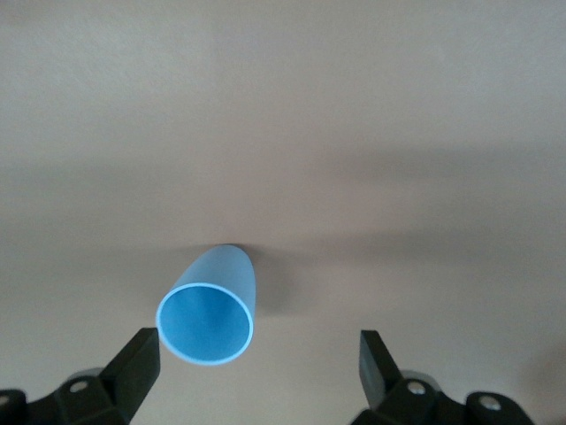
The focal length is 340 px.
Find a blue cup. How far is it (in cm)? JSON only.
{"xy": [205, 314], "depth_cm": 33.4}
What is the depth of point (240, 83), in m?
0.316
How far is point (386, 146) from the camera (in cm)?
33.1
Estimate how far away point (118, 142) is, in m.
0.335
